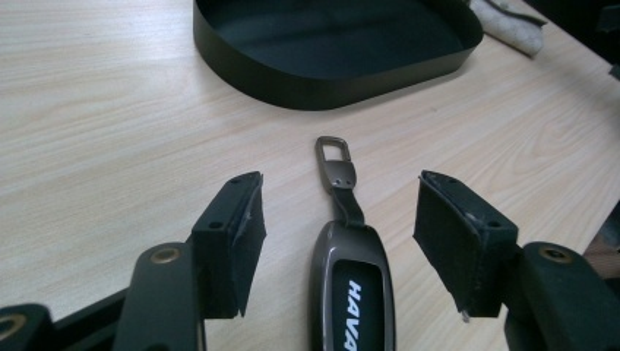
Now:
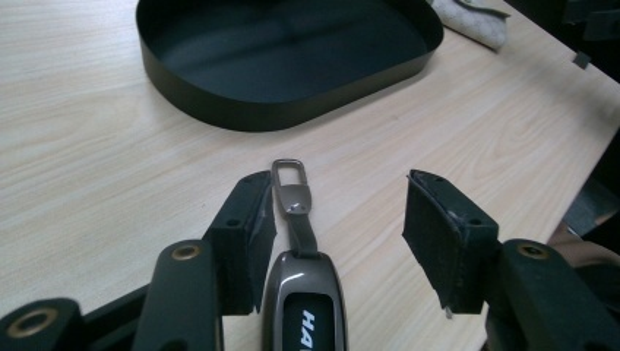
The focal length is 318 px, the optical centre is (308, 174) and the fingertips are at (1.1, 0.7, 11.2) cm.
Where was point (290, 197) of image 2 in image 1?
[335, 171]
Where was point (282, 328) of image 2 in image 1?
[332, 293]
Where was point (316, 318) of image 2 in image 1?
[363, 288]
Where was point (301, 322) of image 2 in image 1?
[348, 291]
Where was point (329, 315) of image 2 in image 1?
[377, 285]
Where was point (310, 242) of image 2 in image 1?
[357, 214]
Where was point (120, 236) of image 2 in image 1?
[169, 193]
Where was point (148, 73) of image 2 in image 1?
[197, 45]
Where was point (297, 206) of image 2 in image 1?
[342, 181]
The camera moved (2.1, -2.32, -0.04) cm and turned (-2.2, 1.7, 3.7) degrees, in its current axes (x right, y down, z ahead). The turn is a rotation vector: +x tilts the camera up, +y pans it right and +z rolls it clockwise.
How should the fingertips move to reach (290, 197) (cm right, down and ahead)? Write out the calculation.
In image 1: (335, 171)
Lens distortion: small
With the camera's turn undone = (335, 171) rotated by (2.2, -1.7, -3.7) degrees = (325, 157)
Disparity in y = 157 - 197 = -40 px
Pixels from centre = 157 - 174 = -17 px
Depth = (focal length · move down - pixels from centre · move ahead) / disparity = (318 · (-2.32) - (-17) · (-0.04)) / (-40) = (-737.76 - 0.68) / (-40) = -738.44 / (-40) = 18.5 cm
Right of the camera = (x - centre x) · depth / focal length = (290 - 308) · 18.5 / 318 = -1.0 cm
Down from the camera = (y - centre y) · depth / focal length = (197 - 174) · 18.5 / 318 = 1.3 cm
Offset = (right, down, depth) - fingertips = (-1.0, 1.3, 18.5) - (1.1, 0.7, 11.2) = (-2.1, 0.6, 7.3) cm
Between the fingers? no
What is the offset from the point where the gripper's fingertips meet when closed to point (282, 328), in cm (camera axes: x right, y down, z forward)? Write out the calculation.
In image 1: (332, 293)
Lens distortion: small
With the camera's turn undone = (332, 293) rotated by (2.2, -1.7, -3.7) degrees = (329, 278)
Disparity in y = 278 - 328 = -50 px
Pixels from centre = 278 - 174 = 104 px
Depth = (focal length · move down - pixels from centre · move ahead) / disparity = (318 · (-2.32) - 104 · (-0.04)) / (-50) = (-737.76 - (-4.16)) / (-50) = -733.6 / (-50) = 14.7 cm
Right of the camera = (x - centre x) · depth / focal length = (282 - 308) · 14.7 / 318 = -1.2 cm
Down from the camera = (y - centre y) · depth / focal length = (328 - 174) · 14.7 / 318 = 7.1 cm
Offset = (right, down, depth) - fingertips = (-1.2, 7.1, 14.7) - (1.1, 0.7, 11.2) = (-2.3, 6.4, 3.5) cm
Between the fingers? no
